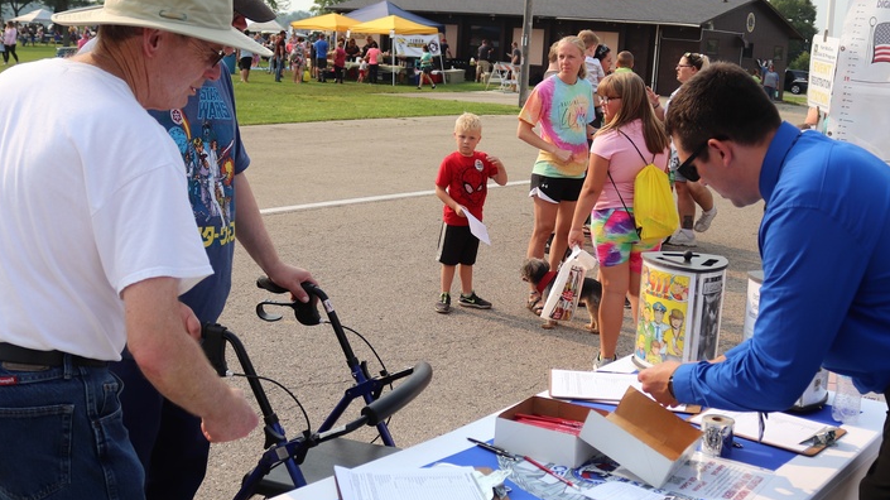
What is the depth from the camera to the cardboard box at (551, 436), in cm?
251.2
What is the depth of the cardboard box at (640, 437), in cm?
243.6
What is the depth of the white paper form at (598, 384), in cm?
312.3
